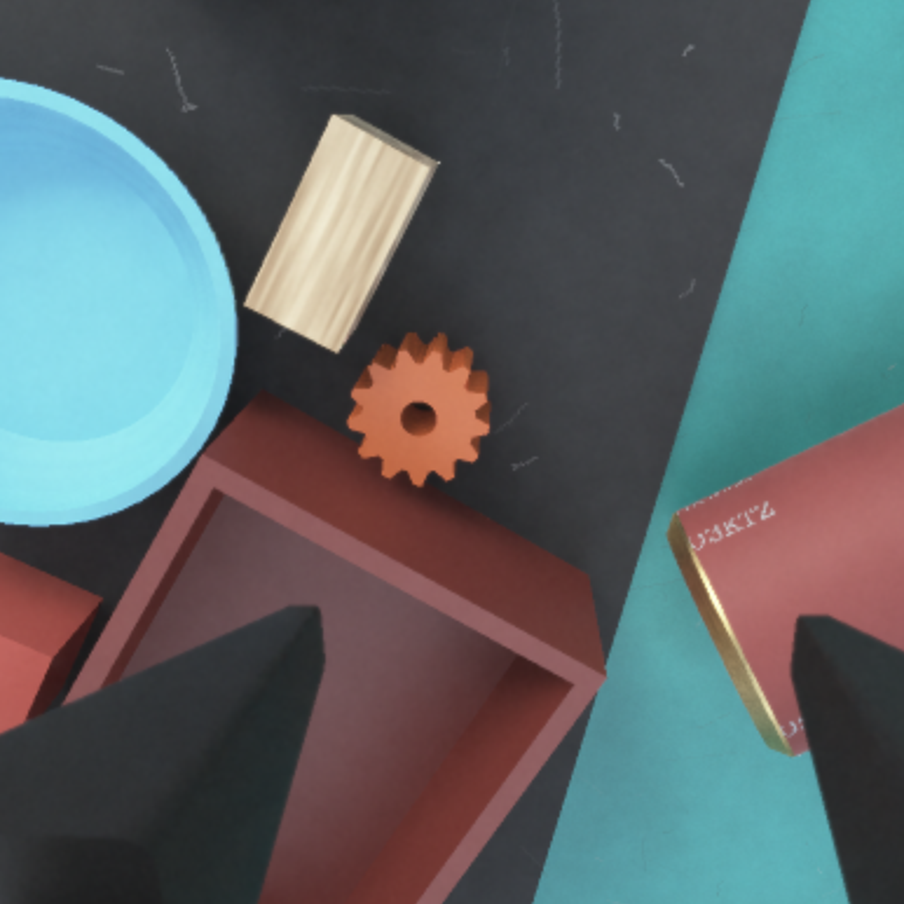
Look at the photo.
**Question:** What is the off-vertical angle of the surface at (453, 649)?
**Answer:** 90 degrees.

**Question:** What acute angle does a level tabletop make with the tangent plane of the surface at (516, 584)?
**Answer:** 90 degrees.

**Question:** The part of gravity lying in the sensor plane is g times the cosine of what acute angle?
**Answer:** 72 degrees.

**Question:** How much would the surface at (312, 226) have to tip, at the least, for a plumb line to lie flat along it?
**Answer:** 90 degrees.

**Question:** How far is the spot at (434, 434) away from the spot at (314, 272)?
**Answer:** 4.9 cm.

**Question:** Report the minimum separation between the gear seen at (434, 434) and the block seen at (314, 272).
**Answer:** 0.8 cm.

